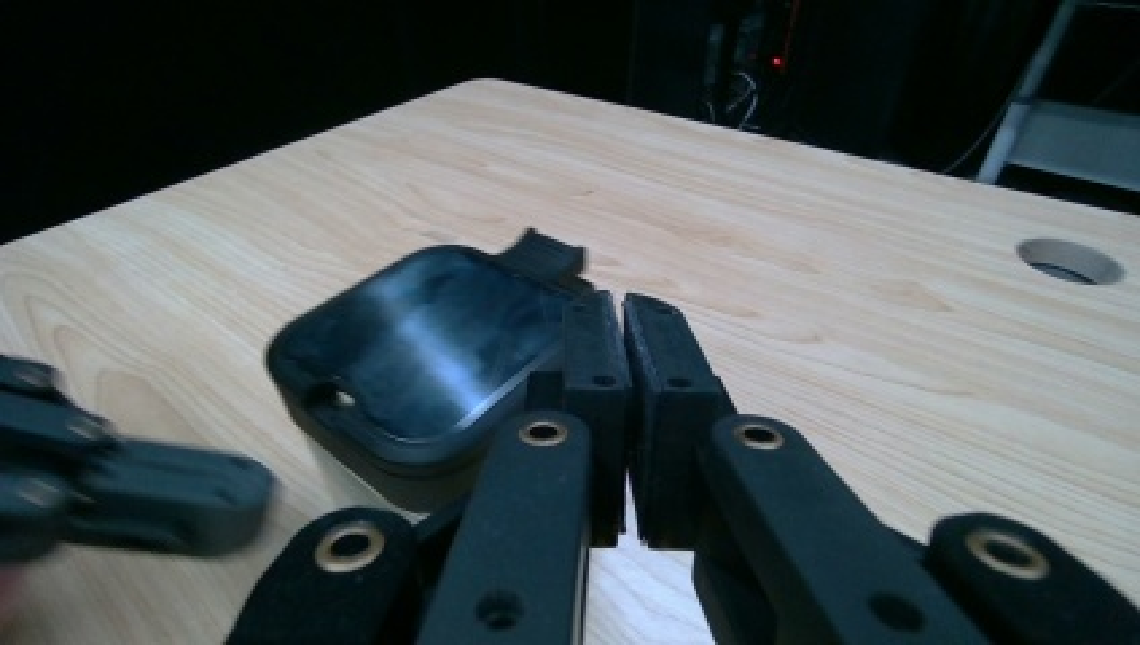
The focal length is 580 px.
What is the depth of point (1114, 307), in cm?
28.9
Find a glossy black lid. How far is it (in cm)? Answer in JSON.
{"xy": [423, 348], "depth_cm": 14.9}
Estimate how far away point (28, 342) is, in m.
0.29
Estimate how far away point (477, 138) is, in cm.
48.9
